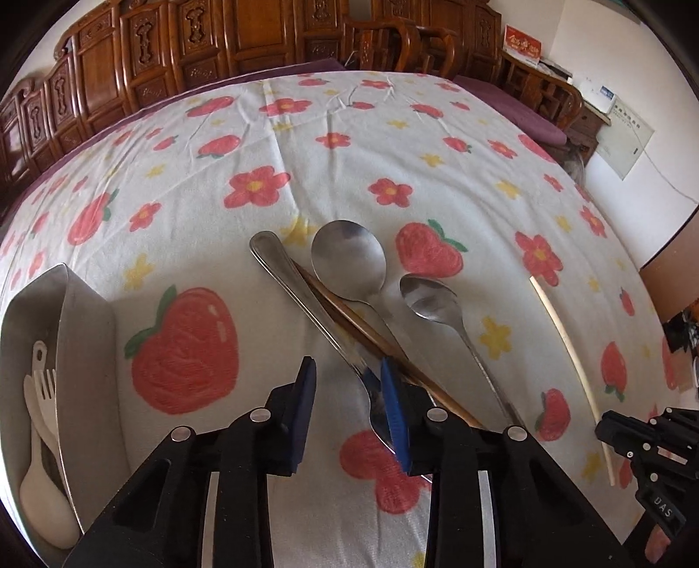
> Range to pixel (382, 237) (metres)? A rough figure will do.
0.18 metres.
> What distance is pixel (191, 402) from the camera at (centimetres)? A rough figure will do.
Around 12 centimetres.
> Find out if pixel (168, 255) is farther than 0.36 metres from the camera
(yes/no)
no
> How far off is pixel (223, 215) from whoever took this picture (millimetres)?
It's 181 millimetres away.
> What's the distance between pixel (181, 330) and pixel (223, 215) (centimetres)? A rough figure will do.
I get 9 centimetres.
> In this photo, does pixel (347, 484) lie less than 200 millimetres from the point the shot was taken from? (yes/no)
yes
